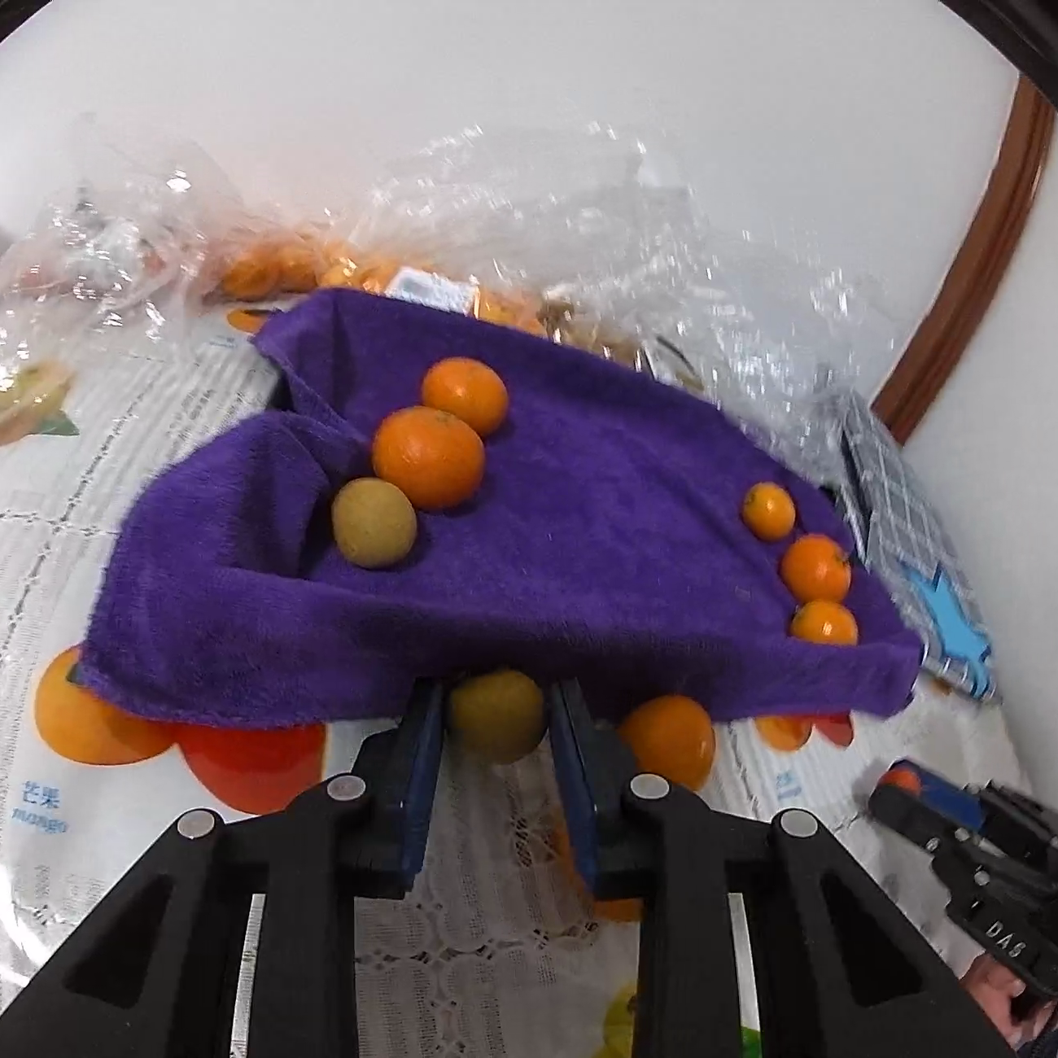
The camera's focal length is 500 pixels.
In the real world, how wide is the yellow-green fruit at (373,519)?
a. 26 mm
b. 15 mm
a
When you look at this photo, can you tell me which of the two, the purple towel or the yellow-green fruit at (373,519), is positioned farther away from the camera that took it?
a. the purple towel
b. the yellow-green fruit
a
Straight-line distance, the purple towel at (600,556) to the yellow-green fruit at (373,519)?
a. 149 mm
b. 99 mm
b
